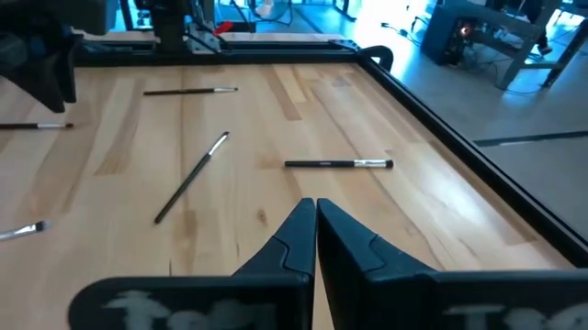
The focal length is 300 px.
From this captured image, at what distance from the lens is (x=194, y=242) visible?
259 mm

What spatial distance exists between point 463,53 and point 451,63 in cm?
16.3

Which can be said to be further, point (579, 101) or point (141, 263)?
point (579, 101)

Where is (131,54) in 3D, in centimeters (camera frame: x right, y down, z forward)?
(-27.1, -18.3, 50.3)

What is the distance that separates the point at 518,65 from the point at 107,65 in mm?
3262

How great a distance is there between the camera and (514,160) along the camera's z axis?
1.89 metres

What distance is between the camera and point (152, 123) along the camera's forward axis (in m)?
0.39

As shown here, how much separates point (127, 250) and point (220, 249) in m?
0.08

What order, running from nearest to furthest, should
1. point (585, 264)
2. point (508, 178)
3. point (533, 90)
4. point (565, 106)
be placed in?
1. point (585, 264)
2. point (508, 178)
3. point (565, 106)
4. point (533, 90)

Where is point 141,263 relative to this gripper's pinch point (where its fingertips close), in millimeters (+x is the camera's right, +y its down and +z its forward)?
(-131, 63, 130)

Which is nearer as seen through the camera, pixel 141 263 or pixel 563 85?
pixel 141 263

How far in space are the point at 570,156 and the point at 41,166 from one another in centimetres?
271.5

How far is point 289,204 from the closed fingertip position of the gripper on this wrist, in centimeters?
19.7

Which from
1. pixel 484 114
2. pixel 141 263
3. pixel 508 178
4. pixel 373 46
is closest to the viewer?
pixel 141 263

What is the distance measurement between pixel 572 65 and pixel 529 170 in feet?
9.07

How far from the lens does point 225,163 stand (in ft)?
1.13

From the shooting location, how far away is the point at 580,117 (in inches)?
97.20

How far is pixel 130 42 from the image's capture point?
0.54 metres

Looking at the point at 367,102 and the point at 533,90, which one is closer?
the point at 367,102

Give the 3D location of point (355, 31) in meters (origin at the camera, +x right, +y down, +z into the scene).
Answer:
(0.759, -1.577, 3.582)

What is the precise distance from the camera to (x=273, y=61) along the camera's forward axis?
57.7 cm

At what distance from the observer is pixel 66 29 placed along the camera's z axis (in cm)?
31.0

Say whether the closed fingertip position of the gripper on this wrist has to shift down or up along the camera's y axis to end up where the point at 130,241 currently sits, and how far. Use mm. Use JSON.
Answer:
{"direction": "down", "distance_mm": 49}

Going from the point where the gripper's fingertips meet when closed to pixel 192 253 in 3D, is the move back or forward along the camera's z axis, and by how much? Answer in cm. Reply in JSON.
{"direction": "forward", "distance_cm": 14.2}

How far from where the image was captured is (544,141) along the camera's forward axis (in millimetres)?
2108

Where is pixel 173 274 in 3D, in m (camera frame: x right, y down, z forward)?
(-0.094, 0.089, 0.236)

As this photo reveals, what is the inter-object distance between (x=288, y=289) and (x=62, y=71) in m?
0.40
